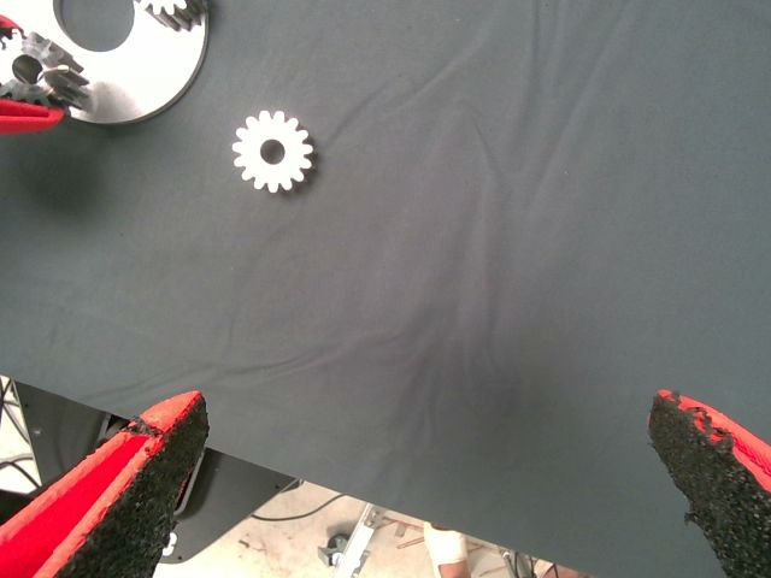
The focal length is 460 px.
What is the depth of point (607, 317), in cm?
37.4
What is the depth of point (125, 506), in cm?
6.9
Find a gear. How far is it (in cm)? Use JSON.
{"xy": [269, 135], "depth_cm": 30.8}
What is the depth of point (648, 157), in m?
0.352
